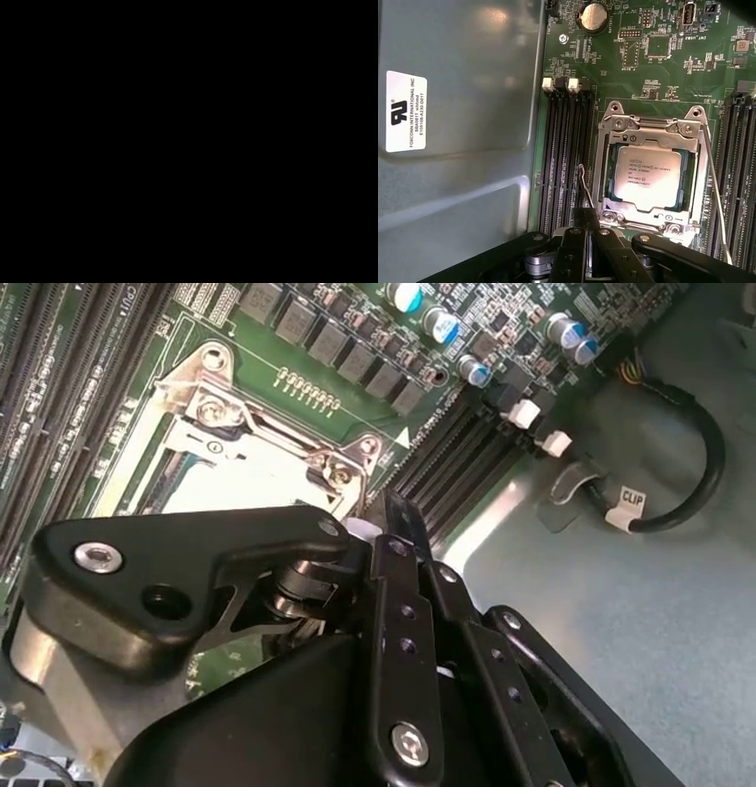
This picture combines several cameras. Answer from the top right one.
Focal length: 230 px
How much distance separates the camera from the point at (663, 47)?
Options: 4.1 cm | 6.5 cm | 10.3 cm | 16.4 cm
16.4 cm
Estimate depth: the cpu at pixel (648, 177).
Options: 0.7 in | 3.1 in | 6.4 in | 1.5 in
6.4 in
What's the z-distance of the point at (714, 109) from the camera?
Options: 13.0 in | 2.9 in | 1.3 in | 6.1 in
6.1 in
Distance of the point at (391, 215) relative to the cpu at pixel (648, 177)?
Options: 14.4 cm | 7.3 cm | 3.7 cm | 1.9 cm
14.4 cm
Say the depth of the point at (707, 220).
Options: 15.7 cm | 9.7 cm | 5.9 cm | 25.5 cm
15.7 cm
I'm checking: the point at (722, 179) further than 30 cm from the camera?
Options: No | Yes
No
